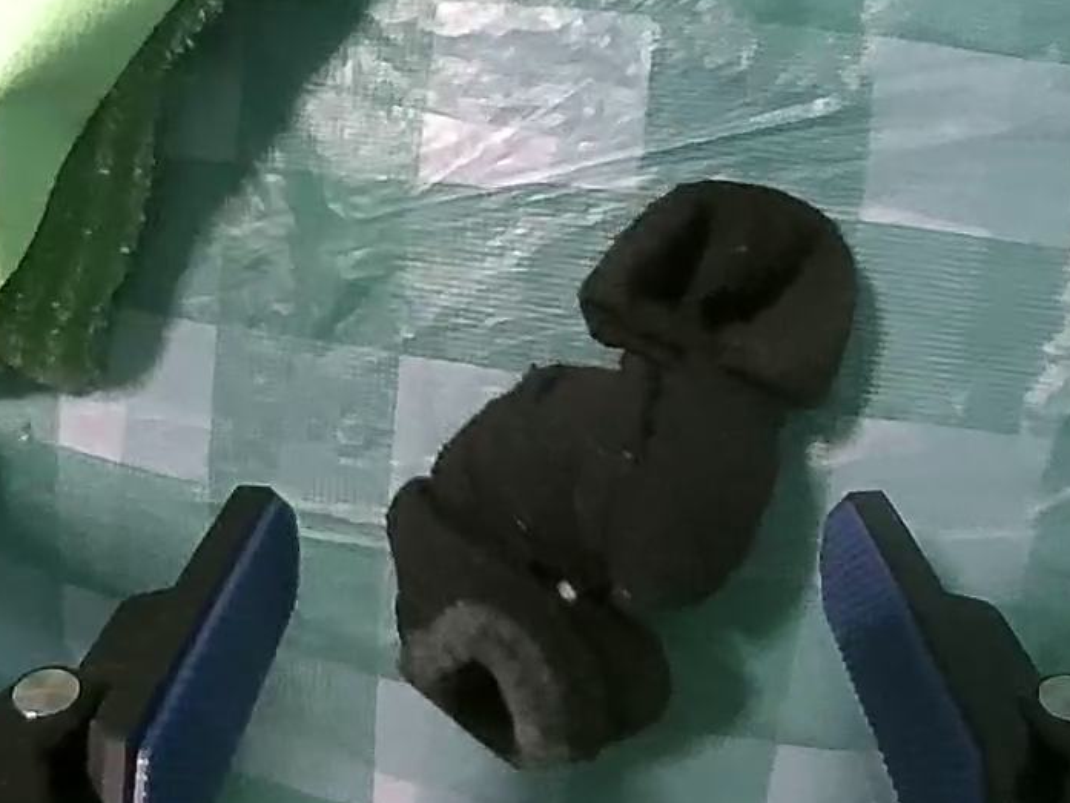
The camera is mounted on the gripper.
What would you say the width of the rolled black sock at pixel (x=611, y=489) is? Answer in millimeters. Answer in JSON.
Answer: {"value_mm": 41}
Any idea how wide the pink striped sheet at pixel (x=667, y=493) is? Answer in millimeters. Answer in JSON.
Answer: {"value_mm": null}
